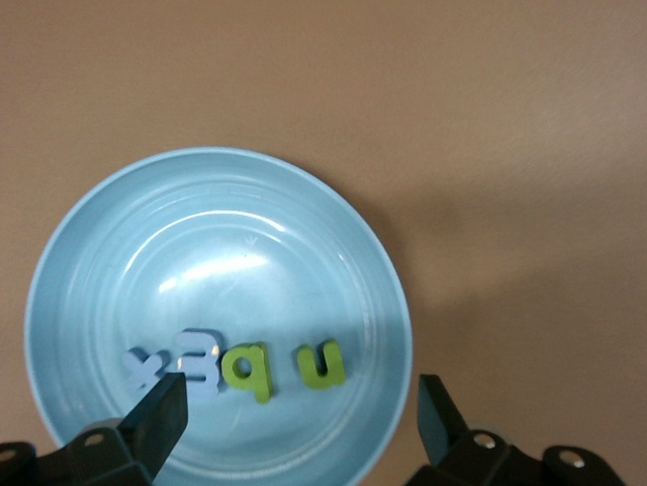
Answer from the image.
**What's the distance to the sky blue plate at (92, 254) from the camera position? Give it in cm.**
About 21.3 cm.

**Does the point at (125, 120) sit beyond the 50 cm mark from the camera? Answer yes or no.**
no

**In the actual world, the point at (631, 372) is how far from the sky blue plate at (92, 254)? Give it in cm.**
Estimated: 29.9 cm.

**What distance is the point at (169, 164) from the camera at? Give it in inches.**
7.7 in.

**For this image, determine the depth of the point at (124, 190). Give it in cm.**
About 20.2 cm from the camera.

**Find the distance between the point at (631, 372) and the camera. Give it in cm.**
It's 20.9 cm away.

